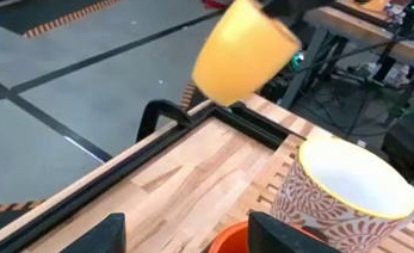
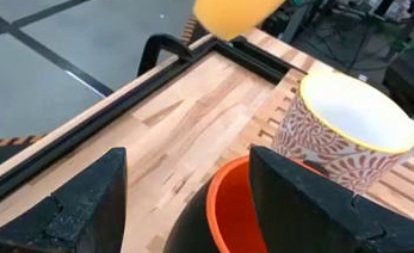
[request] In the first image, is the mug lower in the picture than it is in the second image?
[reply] yes
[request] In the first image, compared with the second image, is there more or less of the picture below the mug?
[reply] less
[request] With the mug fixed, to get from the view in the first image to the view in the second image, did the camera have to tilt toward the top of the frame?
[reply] no
